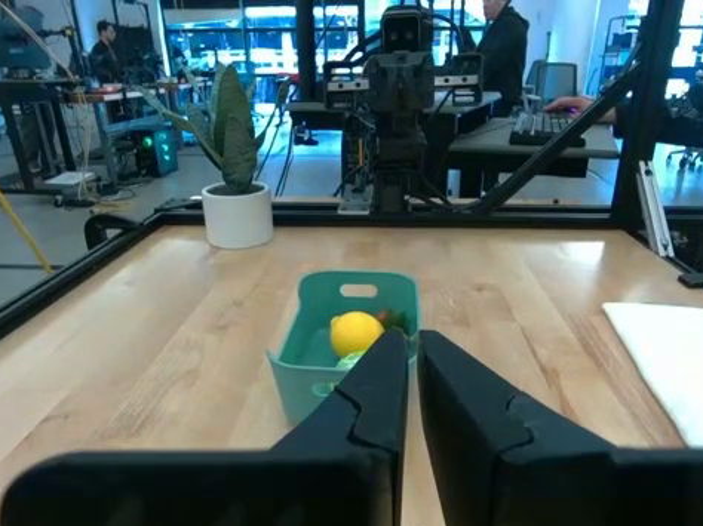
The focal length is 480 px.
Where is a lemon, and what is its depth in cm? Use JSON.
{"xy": [356, 326], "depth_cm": 38.3}
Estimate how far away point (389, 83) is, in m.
0.515
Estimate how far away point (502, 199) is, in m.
0.737
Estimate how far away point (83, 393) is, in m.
0.370
